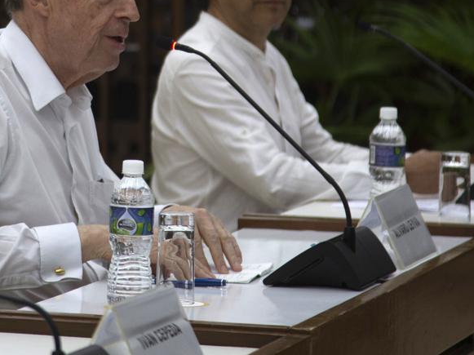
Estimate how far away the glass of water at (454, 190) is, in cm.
555.5
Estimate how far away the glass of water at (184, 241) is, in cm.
395.7
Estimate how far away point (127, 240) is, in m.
3.92
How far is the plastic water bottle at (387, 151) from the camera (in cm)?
616.0
